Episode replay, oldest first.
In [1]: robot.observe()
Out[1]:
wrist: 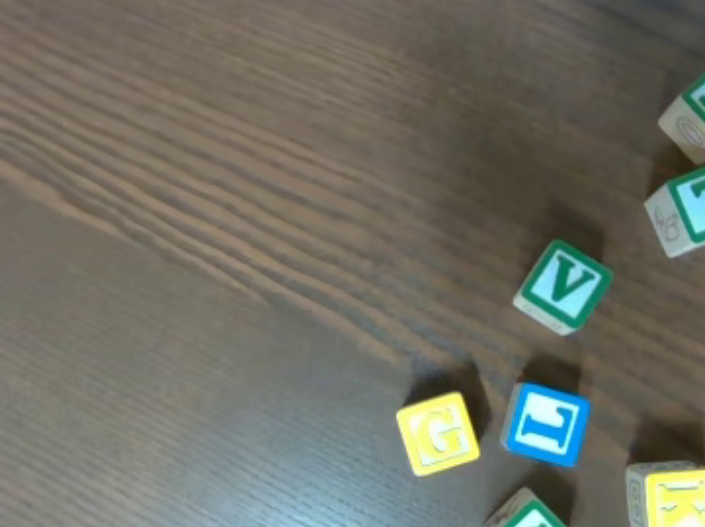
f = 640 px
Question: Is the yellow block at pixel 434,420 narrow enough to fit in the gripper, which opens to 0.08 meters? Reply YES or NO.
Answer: YES.

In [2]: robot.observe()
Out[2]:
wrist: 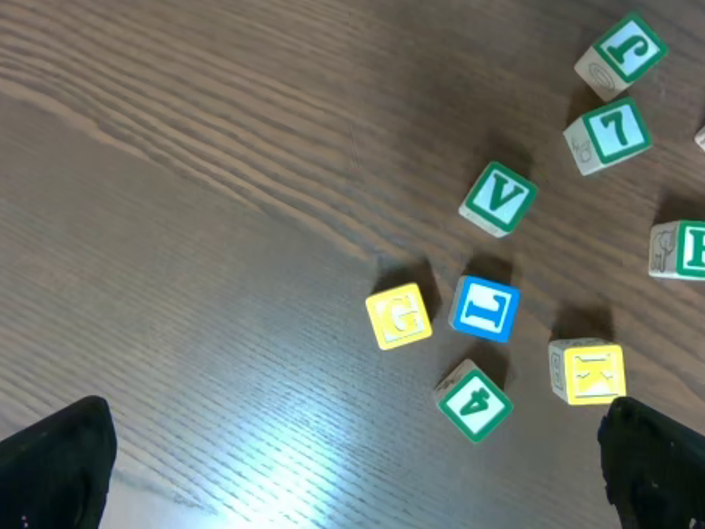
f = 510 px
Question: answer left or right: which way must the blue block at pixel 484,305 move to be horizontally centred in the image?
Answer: Left.

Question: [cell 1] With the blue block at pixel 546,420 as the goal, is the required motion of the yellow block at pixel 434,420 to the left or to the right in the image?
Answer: Right.

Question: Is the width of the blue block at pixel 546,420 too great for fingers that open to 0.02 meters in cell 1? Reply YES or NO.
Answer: YES.

